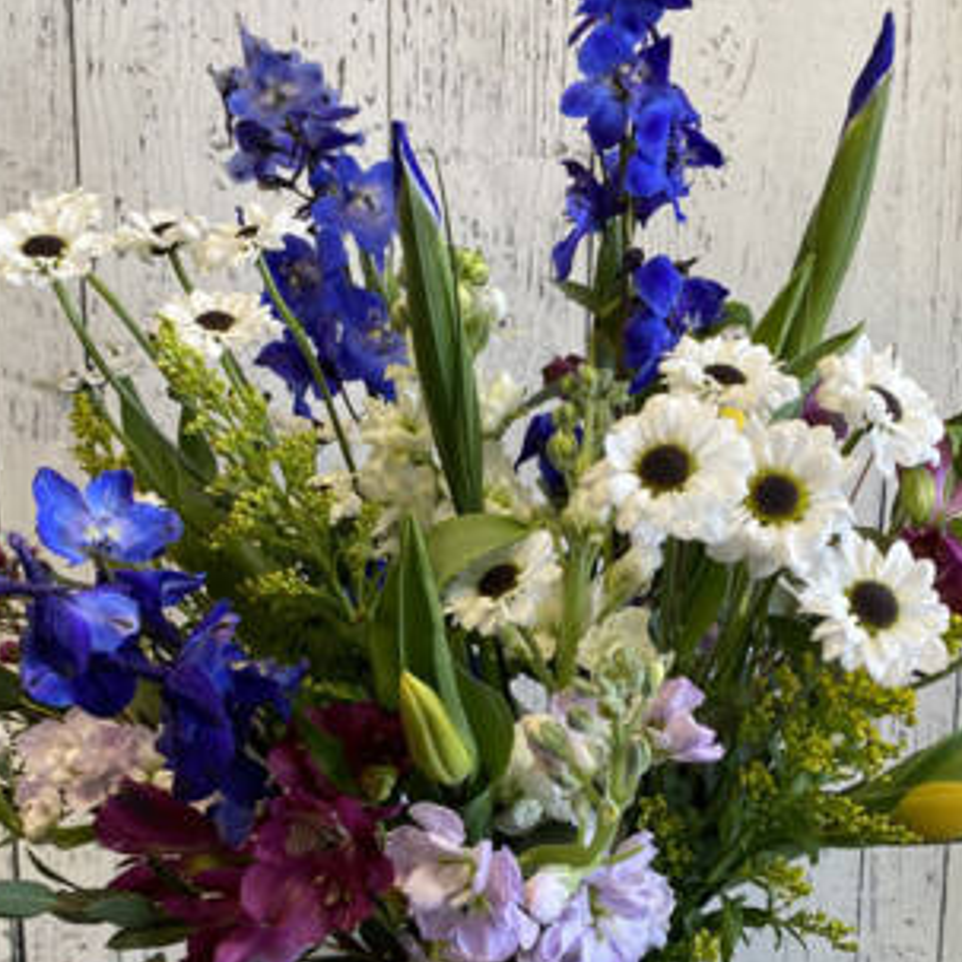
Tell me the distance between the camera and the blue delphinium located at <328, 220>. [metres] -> about 0.87 metres
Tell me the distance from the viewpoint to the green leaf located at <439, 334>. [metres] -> about 0.82 metres
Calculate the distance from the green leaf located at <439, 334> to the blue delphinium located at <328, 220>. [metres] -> about 0.08 metres
